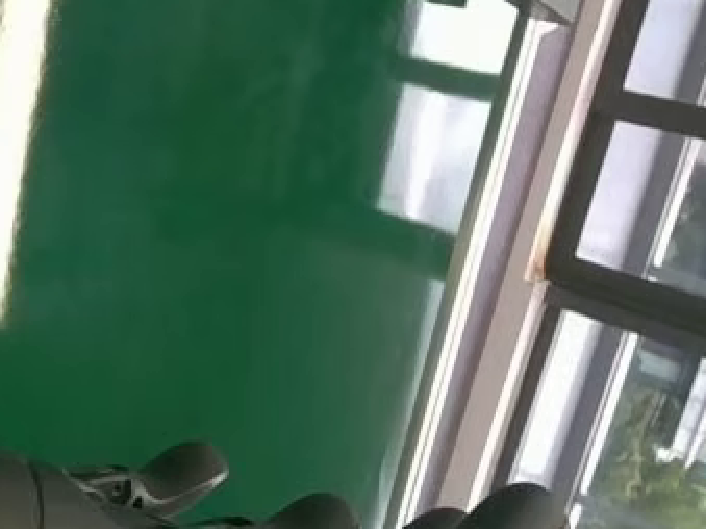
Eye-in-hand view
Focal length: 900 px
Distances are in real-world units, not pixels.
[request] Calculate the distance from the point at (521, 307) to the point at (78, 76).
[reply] Taking depth into account, the point at (521, 307) and the point at (78, 76) are 2.30m apart.
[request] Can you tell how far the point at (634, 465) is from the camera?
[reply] The camera sees the point at (634, 465) at a depth of 2.58m.
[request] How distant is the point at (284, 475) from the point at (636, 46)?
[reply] The straight-line distance between the point at (636, 46) and the point at (284, 475) is 2.37m.
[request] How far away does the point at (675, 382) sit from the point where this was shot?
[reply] Judging by eye, the point at (675, 382) is 2.53m from the camera.
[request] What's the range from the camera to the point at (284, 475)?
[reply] The range from the camera to the point at (284, 475) is 0.61m.
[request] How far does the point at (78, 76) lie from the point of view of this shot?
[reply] Measured from the camera, the point at (78, 76) is 0.39m away.
